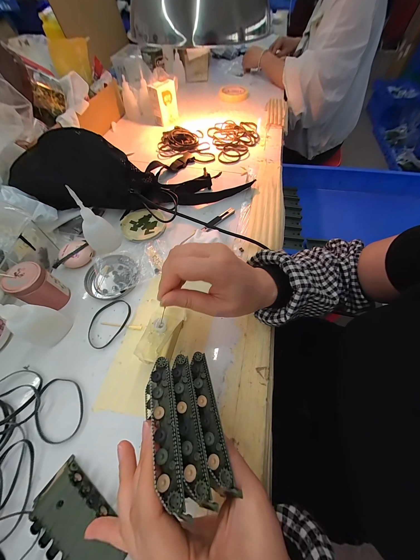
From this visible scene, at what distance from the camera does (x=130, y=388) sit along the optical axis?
0.237 meters

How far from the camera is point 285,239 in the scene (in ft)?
1.852

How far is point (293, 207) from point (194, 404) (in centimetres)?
63.9

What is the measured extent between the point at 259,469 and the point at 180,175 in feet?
1.692

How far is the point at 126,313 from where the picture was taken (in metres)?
0.284

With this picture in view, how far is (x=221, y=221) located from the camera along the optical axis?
37.1 centimetres

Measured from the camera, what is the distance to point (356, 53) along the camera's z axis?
638 mm

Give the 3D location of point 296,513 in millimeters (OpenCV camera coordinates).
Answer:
(76, 205, 175)

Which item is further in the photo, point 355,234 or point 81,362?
point 355,234

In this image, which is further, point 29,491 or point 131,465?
point 29,491

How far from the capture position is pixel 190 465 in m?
0.132

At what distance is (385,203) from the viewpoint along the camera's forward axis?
66.8 cm

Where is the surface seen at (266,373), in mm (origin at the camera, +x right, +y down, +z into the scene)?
(70, 115, 246)

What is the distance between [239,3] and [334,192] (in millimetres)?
540

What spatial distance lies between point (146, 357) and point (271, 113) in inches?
30.38

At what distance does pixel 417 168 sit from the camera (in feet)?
5.673

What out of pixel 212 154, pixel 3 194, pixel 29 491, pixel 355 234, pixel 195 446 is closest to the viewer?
pixel 195 446

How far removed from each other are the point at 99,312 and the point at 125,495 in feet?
0.680

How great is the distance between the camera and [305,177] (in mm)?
652

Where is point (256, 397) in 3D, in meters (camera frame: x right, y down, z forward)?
(0.055, 0.138, 0.233)

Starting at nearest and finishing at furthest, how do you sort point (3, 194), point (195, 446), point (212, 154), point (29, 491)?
point (195, 446)
point (29, 491)
point (3, 194)
point (212, 154)

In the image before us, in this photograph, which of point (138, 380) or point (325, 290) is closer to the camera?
point (138, 380)

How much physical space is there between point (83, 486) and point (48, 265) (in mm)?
292
